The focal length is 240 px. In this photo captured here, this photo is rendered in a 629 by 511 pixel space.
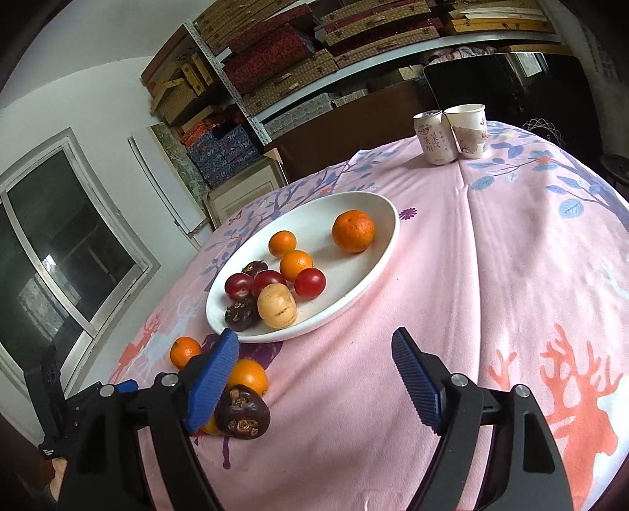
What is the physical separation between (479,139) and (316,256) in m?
0.319

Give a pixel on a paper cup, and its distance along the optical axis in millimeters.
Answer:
[469, 129], 272 millimeters

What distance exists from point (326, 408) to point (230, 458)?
0.097m

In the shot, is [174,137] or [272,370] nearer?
[272,370]

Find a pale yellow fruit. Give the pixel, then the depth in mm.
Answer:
(276,306), 203 mm

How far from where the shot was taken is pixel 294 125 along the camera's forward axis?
114.7 centimetres

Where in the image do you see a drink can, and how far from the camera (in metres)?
[434,137], 0.316 metres

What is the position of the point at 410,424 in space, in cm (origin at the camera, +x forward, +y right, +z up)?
(11.4, 5.6, -9.3)

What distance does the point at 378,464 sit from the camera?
0.102 meters

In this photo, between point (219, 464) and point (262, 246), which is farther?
point (262, 246)

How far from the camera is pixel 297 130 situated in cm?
112.5

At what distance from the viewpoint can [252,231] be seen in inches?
20.86

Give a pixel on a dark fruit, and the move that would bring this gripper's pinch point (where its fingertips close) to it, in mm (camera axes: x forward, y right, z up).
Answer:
(240, 314), offset (107, -79, -11)

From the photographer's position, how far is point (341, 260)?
0.272 meters

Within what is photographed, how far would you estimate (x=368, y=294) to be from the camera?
0.716 feet

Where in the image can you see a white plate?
[388,235]

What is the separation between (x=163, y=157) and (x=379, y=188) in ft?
5.125

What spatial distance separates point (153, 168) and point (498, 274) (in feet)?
5.654

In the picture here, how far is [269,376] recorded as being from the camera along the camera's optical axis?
0.661ft

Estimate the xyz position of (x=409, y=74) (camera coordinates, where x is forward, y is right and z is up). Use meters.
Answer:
(0.819, 0.447, 0.932)

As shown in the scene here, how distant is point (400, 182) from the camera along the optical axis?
36.4 cm

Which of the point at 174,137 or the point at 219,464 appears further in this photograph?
the point at 174,137
